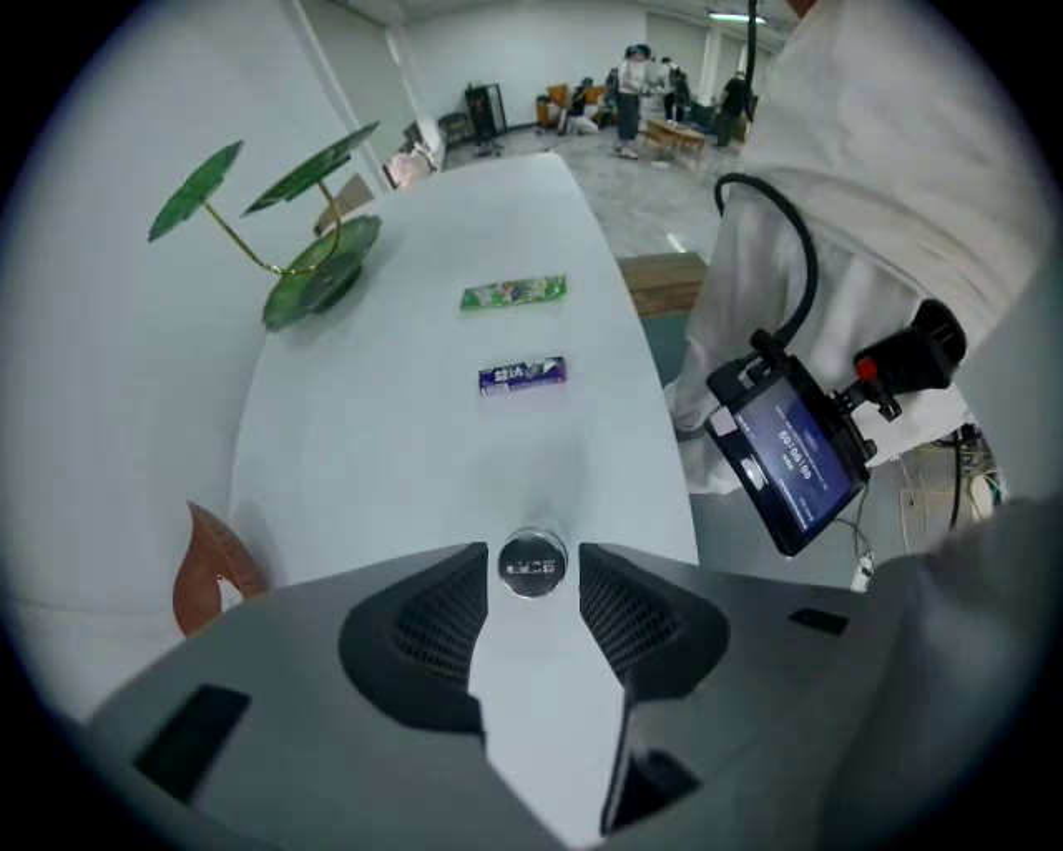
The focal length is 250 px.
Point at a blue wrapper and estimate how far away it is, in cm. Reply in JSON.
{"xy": [522, 374], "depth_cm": 21.0}
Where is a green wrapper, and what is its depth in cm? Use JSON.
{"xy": [512, 293], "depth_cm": 24.5}
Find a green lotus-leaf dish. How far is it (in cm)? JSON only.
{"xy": [318, 283], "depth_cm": 30.8}
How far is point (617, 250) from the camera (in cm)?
154.9
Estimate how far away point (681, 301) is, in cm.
119.8
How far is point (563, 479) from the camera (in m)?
0.189
